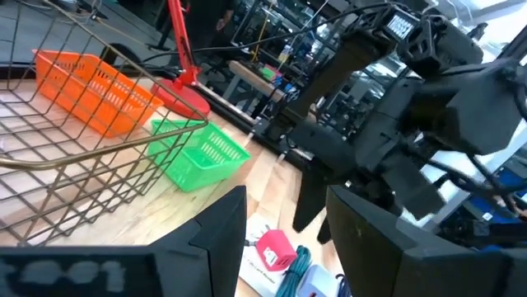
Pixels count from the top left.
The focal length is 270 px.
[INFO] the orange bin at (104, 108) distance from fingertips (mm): 361
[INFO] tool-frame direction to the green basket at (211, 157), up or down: down
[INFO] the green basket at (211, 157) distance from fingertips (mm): 413
